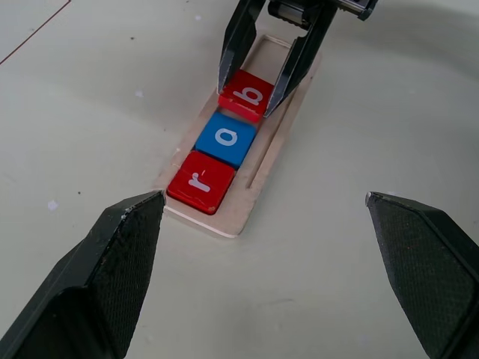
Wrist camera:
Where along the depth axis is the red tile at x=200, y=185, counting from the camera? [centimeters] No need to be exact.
17 cm
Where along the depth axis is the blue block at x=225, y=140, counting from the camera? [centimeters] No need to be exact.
19 cm
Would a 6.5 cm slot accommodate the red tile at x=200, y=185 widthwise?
yep
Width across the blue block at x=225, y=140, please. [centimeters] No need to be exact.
3 cm
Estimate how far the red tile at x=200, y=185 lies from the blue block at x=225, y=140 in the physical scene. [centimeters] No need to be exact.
4 cm
